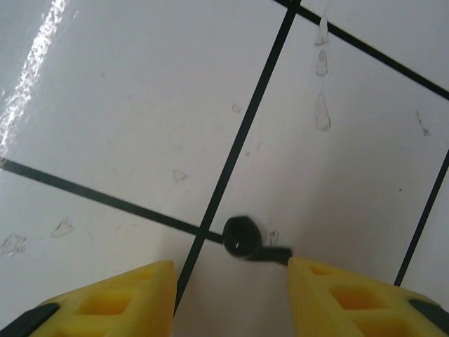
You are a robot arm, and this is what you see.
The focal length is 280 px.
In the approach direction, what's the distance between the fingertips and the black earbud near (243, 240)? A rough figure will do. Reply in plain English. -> The forward distance from the fingertips along the tool axis to the black earbud near (243, 240) is 0.02 meters.
